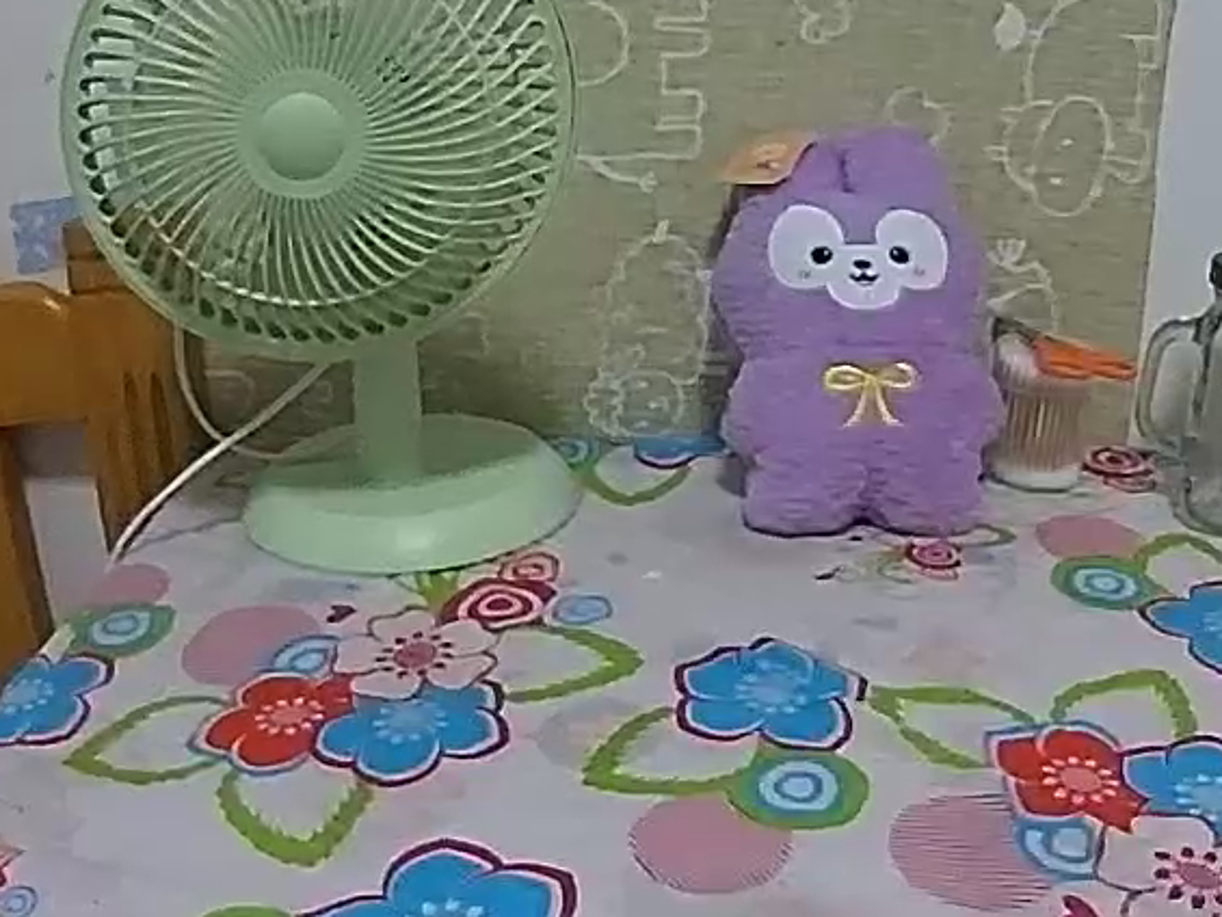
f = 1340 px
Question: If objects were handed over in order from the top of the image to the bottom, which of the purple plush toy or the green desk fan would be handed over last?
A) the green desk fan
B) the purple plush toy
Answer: B

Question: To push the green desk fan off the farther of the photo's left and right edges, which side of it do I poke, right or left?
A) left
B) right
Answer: A

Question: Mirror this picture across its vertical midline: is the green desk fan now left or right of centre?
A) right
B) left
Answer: A

